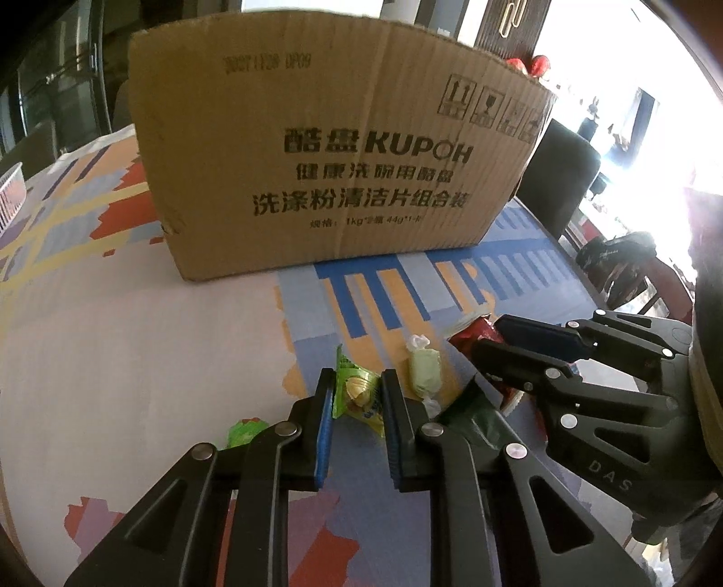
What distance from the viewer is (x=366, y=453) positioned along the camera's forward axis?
0.403ft

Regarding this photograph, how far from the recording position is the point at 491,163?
14.1 cm

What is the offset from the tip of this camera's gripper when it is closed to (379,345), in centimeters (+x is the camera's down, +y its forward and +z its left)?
(-1.3, 2.8, -1.3)

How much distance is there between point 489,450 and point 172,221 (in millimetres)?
165

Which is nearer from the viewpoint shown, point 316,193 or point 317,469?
point 317,469

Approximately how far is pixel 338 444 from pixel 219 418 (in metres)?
0.06

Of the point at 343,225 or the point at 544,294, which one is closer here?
the point at 343,225

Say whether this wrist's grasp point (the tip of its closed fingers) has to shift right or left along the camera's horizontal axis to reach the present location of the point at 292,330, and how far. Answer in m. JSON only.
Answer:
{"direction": "left", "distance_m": 0.037}

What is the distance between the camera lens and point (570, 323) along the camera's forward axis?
0.12 metres

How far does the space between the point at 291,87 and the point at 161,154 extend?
6.1 cm

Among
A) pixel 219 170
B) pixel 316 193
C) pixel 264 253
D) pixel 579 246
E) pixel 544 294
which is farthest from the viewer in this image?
pixel 579 246

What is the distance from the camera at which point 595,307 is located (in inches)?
8.78

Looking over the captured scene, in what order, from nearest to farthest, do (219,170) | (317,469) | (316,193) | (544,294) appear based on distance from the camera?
(317,469) < (219,170) < (316,193) < (544,294)

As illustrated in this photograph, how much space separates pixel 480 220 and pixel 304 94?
0.15 metres

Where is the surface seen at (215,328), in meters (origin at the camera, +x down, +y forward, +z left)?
(0.012, 0.145, 0.082)

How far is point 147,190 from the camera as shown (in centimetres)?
20.8

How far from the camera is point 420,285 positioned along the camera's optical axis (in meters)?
0.19

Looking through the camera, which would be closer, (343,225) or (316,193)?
(316,193)

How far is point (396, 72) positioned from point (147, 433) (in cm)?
20.8

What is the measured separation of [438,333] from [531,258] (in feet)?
0.51

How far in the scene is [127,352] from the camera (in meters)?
0.12

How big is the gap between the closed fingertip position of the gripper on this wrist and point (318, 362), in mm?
27

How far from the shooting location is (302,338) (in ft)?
0.50

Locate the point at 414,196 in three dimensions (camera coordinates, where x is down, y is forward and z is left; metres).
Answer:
(-0.066, 0.153, -0.033)

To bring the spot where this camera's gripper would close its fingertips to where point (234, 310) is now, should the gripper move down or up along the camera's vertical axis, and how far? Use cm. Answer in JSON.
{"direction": "up", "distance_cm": 3.3}

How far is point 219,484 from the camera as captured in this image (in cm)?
6.0

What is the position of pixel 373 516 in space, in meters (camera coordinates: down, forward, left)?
(0.099, 0.105, -0.007)
